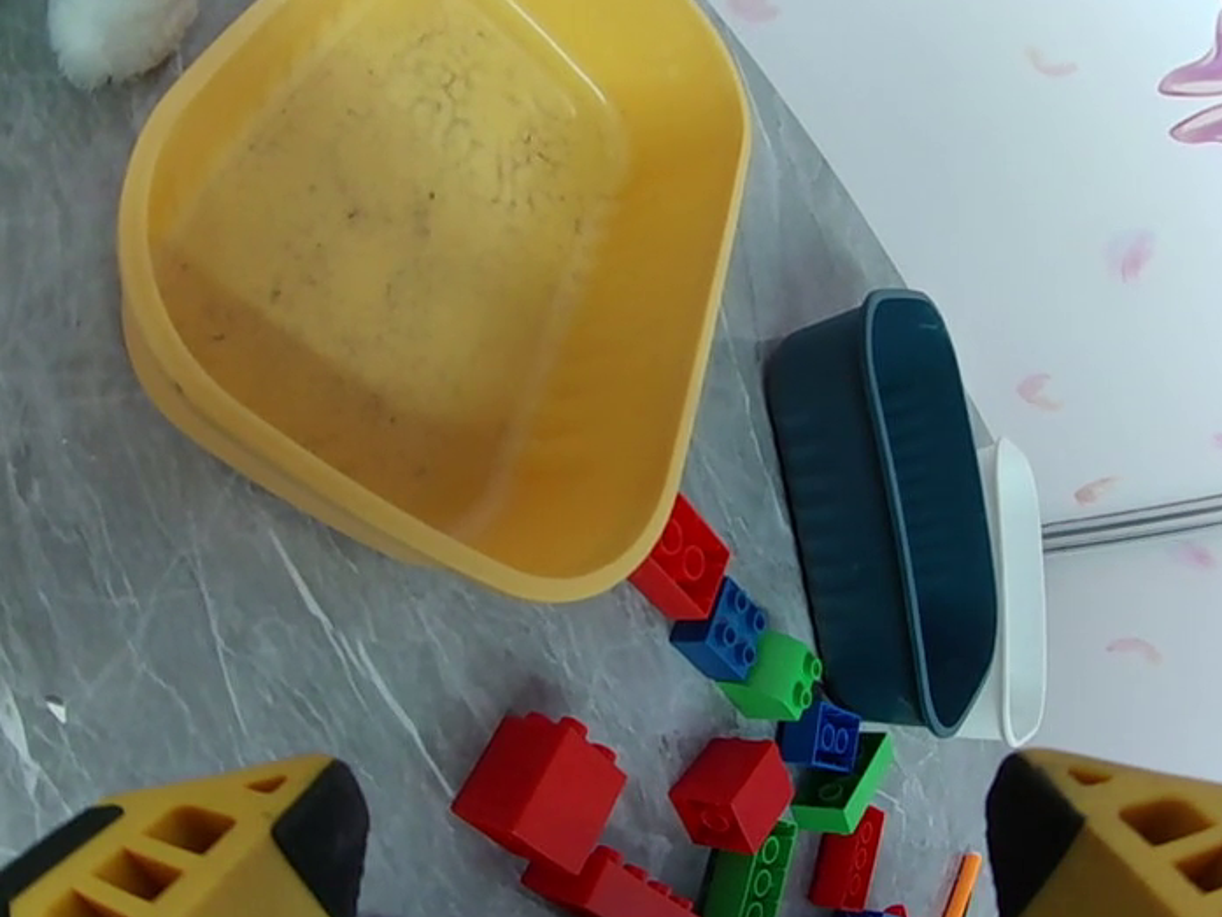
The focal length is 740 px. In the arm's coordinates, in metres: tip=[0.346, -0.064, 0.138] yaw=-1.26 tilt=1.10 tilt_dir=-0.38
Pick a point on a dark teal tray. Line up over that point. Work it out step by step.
Dark teal tray: at (865, 393)
Where the gripper would land: (301, 704)
Offset right in the picture ≈ 0.216 m
Offset up in the picture ≈ 0.134 m
Picture right, in the arm's axes = (cos(yaw), sin(yaw)) = (cos(-1.26), sin(-1.26)) = (0.306, -0.952)
Picture up, in the arm's axes = (-sin(yaw), cos(yaw)) = (0.952, 0.306)
Move = offset right * picture right + offset up * picture up = 0.216 * (0.306, -0.952) + 0.134 * (0.952, 0.306) = (0.194, -0.165) m
Target = tip + move = (0.346, -0.064) + (0.194, -0.165) = (0.540, -0.229) m
Length of the move = sqrt(0.194^2 + (-0.165)^2) = 0.255 m
Lined up already (within 0.02 m)? 0.255 >= 0.02, so no
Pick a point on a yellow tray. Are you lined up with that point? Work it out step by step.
Yellow tray: at (430, 207)
Where the gripper would land: (301, 704)
Offset right in the picture ≈ 0.023 m
Offset up in the picture ≈ 0.159 m
Picture right, in the arm's axes = (cos(yaw), sin(yaw)) = (cos(-1.26), sin(-1.26)) = (0.306, -0.952)
Picture up, in the arm's axes = (-sin(yaw), cos(yaw)) = (0.952, 0.306)
Move = offset right * picture right + offset up * picture up = 0.023 * (0.306, -0.952) + 0.159 * (0.952, 0.306) = (0.158, 0.027) m
Target = tip + move = (0.346, -0.064) + (0.158, 0.027) = (0.504, -0.037) m
Length of the move = sqrt(0.158^2 + 0.027^2) = 0.160 m
Lined up (within 0.02 m)? 0.160 >= 0.02, so no
